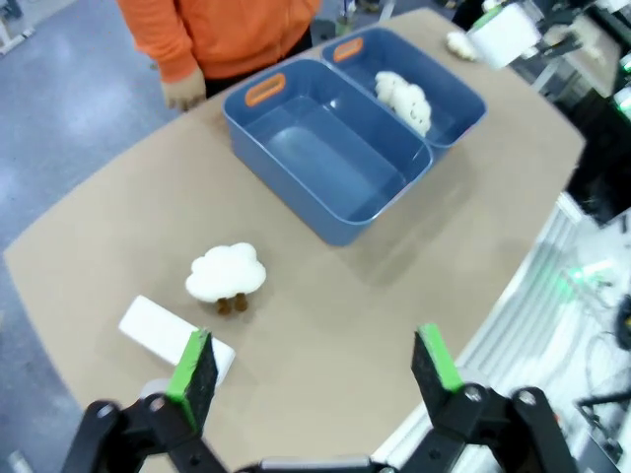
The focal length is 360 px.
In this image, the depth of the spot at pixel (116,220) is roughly 48.3cm.
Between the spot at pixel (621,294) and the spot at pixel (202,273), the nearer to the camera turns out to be the spot at pixel (202,273).
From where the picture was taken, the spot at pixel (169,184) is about 51.9cm away.
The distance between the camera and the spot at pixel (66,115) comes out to 157.3cm.
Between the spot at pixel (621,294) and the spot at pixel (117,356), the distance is 111.6cm.
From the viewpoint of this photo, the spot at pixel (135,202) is 49.9cm away.
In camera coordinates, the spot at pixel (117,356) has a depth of 41.2cm.
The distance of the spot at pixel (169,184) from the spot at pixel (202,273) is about 17.6cm.
